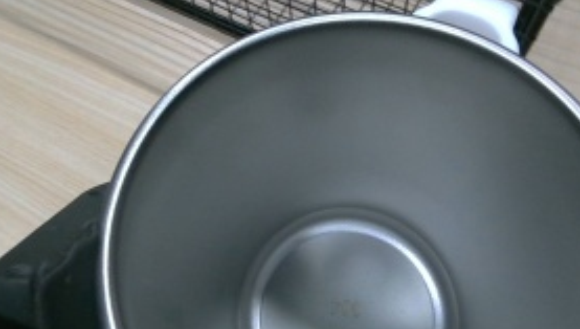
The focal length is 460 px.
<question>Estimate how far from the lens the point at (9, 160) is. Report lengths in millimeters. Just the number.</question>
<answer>232</answer>
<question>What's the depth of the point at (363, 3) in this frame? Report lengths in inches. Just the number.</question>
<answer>10.0</answer>
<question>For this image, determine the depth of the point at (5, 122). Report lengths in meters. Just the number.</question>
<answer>0.243</answer>
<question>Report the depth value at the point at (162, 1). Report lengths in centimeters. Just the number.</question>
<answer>26.9</answer>
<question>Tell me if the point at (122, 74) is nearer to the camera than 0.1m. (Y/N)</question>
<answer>N</answer>
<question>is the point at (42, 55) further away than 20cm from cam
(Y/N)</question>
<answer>Y</answer>
